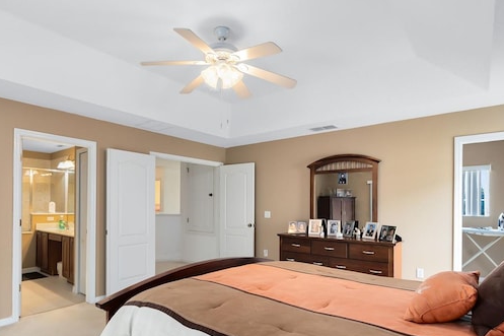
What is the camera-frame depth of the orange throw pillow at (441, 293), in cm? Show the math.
Edges: (412, 298), (477, 298)
Actual size across the view ~ 27.2 cm
Size in the image = 477 - 412 = 65 px
Focal length ~ 310 px
Depth = focal length * actual size / size in the image = 310 * 27.2 / 65 = 129.7 cm
